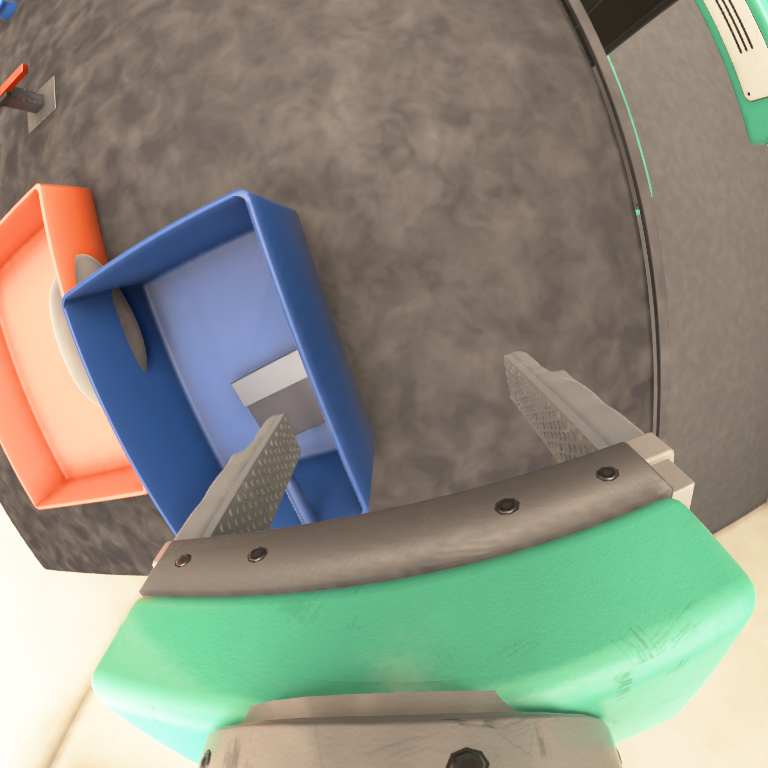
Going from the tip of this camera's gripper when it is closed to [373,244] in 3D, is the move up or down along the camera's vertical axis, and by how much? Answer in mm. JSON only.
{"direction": "up", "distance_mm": 144}

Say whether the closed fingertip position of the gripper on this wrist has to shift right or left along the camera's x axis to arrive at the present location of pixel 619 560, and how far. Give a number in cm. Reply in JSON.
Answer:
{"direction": "right", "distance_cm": 2.7}

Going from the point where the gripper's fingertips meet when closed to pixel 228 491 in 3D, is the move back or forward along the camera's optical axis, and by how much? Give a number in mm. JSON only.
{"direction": "back", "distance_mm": 63}

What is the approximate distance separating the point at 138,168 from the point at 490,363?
0.45 meters

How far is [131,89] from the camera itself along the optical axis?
27.8cm

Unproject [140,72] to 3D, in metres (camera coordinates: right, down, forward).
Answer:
(-0.284, -0.363, 0.270)

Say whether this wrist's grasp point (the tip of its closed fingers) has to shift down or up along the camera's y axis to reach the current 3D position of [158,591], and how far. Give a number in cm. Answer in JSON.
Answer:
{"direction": "down", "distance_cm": 3.3}

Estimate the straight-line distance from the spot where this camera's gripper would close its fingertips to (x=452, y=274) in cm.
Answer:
21.2

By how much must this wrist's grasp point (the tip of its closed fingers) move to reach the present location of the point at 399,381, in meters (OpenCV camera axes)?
(0.009, -0.014, 0.204)

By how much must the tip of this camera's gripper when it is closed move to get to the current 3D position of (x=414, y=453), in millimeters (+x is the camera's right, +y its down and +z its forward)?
(27, 66, 232)

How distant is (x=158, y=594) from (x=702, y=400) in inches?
68.92

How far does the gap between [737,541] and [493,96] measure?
235.3 cm

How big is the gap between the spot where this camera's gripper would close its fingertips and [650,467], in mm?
134

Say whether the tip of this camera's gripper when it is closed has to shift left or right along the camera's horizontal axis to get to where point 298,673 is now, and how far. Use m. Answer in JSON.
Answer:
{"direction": "left", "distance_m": 0.019}

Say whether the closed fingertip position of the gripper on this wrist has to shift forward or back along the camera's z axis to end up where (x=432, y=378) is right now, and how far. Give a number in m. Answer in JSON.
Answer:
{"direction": "forward", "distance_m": 0.202}

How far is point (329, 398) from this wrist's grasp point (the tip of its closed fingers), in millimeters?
99

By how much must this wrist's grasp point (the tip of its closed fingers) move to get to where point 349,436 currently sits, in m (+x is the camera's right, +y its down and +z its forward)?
(-0.034, 0.030, 0.112)

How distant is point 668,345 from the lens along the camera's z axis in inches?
14.04

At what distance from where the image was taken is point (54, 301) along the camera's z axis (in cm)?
29.6

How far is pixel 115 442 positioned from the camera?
16.66 inches
